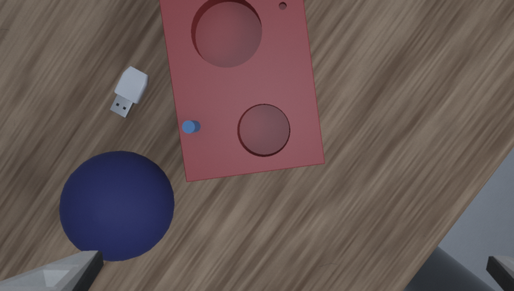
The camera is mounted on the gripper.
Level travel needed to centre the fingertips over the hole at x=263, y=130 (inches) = 1.4
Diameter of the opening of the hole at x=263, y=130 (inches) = 1.2
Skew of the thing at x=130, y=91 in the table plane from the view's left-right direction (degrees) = 62
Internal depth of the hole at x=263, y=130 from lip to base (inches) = 0.6
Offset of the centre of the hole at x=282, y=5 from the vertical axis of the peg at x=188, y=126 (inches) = 3.2
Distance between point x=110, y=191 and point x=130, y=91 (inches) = 3.2
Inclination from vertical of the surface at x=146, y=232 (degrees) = 40
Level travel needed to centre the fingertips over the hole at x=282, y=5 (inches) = 4.0
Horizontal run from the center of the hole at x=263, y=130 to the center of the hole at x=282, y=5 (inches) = 2.7
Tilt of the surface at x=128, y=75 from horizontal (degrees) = 4
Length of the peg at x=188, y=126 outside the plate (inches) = 0.7
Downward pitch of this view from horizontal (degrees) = 86
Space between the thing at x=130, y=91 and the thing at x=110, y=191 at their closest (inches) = 1.1
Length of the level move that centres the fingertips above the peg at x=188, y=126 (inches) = 2.5
